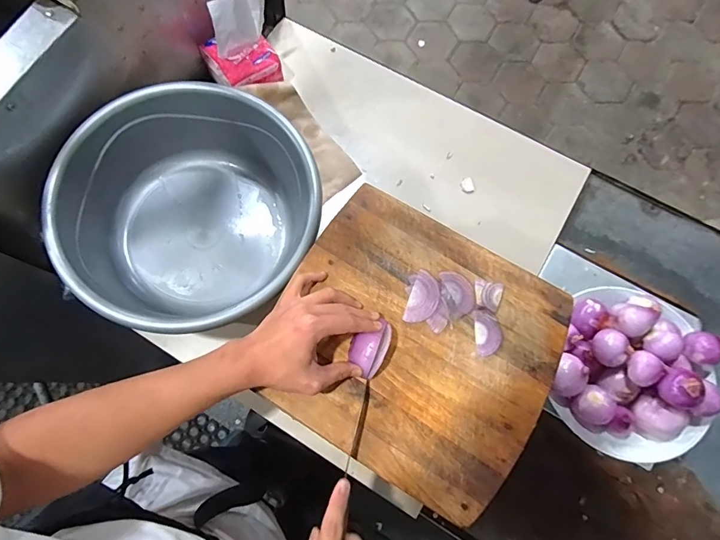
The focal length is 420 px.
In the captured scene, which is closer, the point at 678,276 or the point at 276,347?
the point at 276,347

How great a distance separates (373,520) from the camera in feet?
4.285

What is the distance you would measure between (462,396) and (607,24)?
2.137 m

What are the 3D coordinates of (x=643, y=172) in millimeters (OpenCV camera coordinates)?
(1104, -383, 1786)

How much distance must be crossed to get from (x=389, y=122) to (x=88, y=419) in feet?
1.974

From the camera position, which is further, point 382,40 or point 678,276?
point 382,40

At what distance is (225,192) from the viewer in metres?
0.655

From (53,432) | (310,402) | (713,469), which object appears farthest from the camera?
(713,469)

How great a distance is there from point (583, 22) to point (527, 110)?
513mm

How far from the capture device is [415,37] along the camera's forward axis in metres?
1.935

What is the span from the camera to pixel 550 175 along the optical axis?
0.701 metres

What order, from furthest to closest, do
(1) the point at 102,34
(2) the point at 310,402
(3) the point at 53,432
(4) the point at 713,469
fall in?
(4) the point at 713,469, (1) the point at 102,34, (2) the point at 310,402, (3) the point at 53,432

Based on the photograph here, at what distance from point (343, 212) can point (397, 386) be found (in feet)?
0.699

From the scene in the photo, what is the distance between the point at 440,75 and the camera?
1892 millimetres

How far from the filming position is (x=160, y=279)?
0.598 m

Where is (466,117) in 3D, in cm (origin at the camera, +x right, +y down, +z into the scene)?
(17.2, -25.1, 71.9)

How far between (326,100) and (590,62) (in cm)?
168.0

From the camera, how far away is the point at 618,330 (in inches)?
22.90

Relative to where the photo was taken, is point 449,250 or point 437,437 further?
point 449,250

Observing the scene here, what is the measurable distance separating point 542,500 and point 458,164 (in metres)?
0.501

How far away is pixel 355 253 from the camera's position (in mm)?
507

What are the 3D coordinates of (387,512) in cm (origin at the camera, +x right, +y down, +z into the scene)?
(7.9, 74.4, 131.7)

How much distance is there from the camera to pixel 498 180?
704mm
